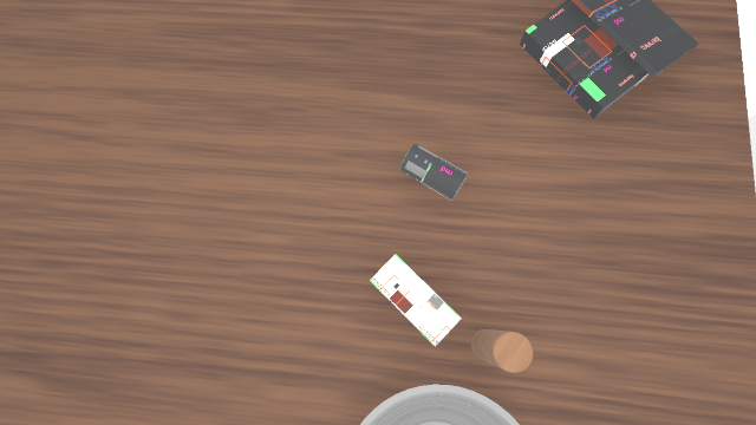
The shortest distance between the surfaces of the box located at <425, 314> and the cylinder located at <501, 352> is 0.7 inches.
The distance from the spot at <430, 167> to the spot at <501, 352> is 6.1 inches.
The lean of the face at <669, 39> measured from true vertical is 70 deg.
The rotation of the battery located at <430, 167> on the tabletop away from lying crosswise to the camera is 33 deg.
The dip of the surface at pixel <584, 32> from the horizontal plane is 0 deg.
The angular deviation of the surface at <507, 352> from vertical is 90 deg.
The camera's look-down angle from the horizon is 76 deg.
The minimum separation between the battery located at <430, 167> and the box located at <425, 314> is 2.5 inches.
